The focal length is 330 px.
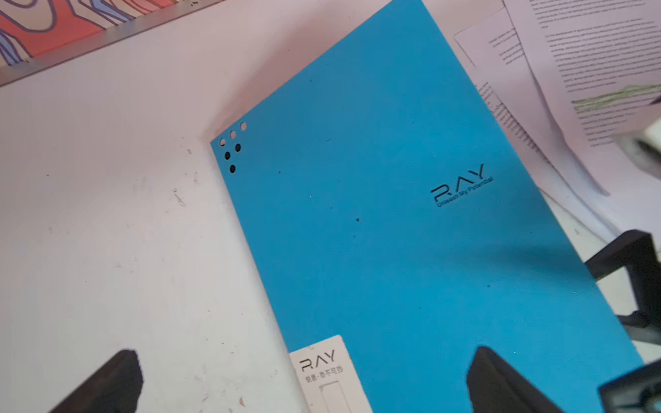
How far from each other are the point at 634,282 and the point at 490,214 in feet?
0.293

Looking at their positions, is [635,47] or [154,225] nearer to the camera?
[154,225]

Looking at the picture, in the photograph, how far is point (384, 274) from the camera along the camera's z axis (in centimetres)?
27.9

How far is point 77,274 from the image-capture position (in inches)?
12.68

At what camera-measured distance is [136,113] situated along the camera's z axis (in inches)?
14.12

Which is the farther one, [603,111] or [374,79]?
[603,111]

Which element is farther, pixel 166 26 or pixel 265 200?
pixel 166 26

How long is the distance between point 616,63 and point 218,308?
53.0 cm

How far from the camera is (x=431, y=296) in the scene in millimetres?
265

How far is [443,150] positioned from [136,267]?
312 mm

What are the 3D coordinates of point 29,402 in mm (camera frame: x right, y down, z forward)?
(-287, 174, 298)

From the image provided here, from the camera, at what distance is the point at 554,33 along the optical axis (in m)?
0.425

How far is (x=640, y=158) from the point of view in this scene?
19.2 cm

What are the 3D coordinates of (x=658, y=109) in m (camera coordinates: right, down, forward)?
(0.155, -0.044, 0.171)

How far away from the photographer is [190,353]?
0.320 meters

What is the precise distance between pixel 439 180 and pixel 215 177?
0.229m

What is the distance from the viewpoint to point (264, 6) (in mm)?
399

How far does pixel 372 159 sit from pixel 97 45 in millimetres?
375

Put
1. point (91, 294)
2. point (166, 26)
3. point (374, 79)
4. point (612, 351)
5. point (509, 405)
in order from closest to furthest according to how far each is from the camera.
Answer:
point (509, 405) → point (612, 351) → point (374, 79) → point (91, 294) → point (166, 26)

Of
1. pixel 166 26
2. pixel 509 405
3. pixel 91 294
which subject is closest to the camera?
pixel 509 405

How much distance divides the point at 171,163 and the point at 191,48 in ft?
0.458

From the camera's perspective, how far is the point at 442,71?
26.2cm

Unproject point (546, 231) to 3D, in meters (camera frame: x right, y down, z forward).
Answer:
(0.141, 0.014, 0.237)
